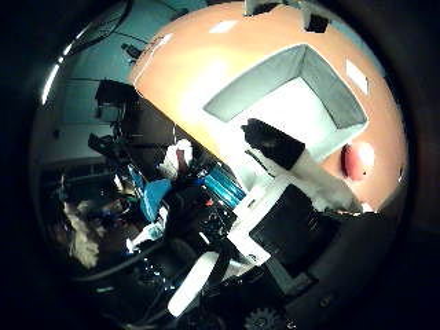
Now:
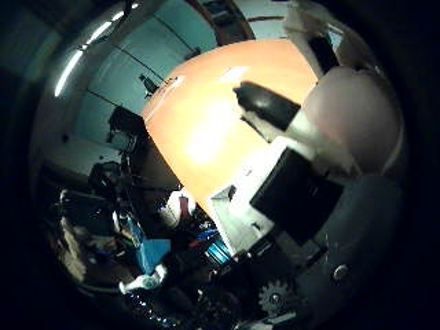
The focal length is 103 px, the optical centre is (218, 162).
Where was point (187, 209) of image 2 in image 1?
[185, 161]
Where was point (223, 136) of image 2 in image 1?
[213, 75]
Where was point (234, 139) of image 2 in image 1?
[223, 76]
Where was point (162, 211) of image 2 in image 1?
[161, 167]
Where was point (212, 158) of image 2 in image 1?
[204, 95]
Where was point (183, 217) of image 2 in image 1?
[181, 169]
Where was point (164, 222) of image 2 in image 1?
[164, 176]
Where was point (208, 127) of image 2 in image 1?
[199, 70]
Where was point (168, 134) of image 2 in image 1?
[160, 85]
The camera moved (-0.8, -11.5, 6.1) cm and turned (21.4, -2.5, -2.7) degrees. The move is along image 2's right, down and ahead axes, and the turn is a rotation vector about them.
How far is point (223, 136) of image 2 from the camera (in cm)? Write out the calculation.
Same point in image 1: (213, 75)
Lens distortion: too large to triangulate
Depth by eye ≈ 42.6 cm
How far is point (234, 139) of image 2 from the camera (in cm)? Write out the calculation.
Same point in image 1: (223, 76)
Lens distortion: too large to triangulate
Depth by eye ≈ 39.6 cm
